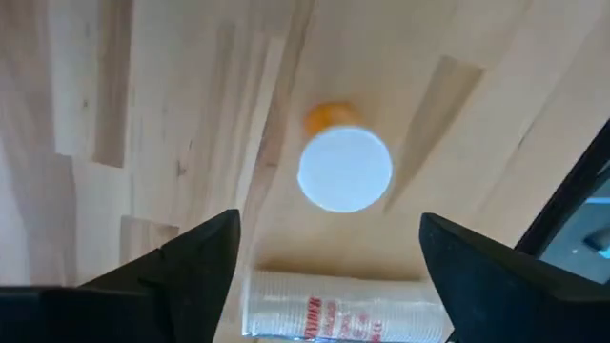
(1) How far do you have to raise or lower the gripper, in its own frame, to point straight at the amber bottle at [344, 167] (m)?
Solution: 0.007 m up.
(2) What's the approach-axis offset to the amber bottle at [344, 167] from the fingertips (m)?
Solution: 0.045 m.
(3) what's the side-to-side gap from the fingers to the amber bottle at [344, 167]
In m, please.
Solution: 0.008 m right.
